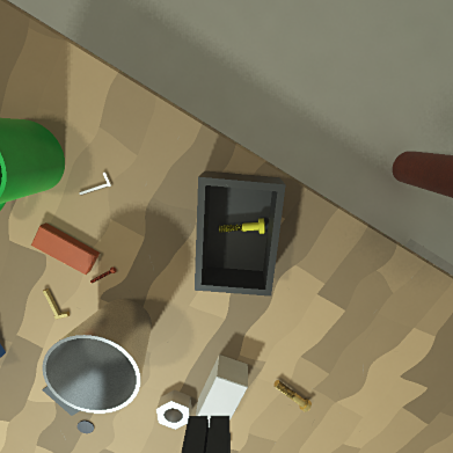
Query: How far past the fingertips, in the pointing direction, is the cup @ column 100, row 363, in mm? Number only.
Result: 232
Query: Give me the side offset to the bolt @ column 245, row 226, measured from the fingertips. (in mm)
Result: right by 12
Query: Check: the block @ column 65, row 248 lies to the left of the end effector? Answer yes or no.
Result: Yes
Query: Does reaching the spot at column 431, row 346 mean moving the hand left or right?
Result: right
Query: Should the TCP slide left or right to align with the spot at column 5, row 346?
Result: left
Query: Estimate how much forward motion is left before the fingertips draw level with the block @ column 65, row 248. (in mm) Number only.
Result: 255
